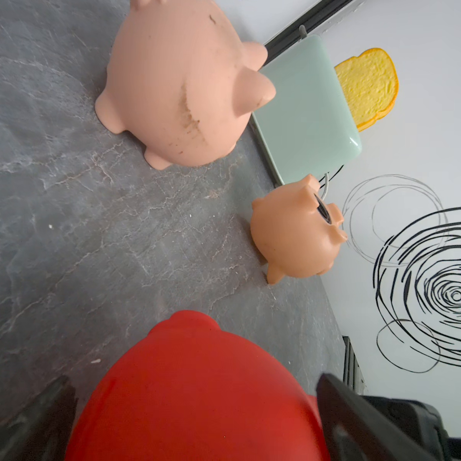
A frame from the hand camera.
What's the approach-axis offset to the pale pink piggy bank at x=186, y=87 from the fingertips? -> ~121 millimeters.
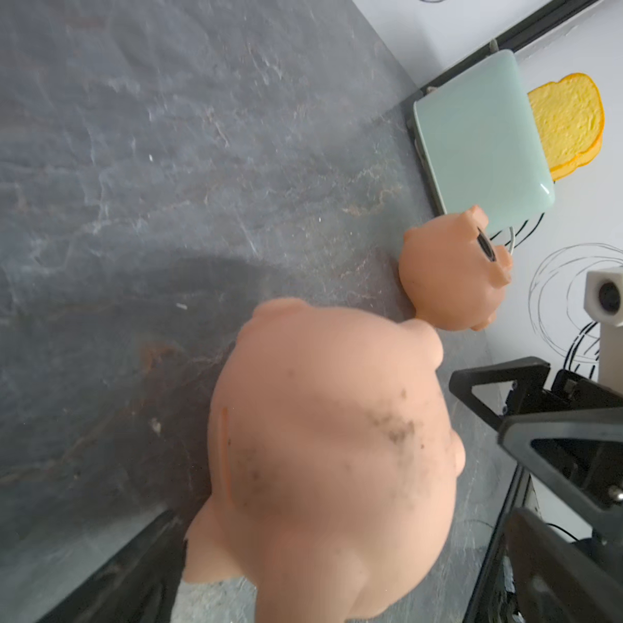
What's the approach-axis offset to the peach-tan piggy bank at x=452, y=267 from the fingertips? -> ~253 millimeters.
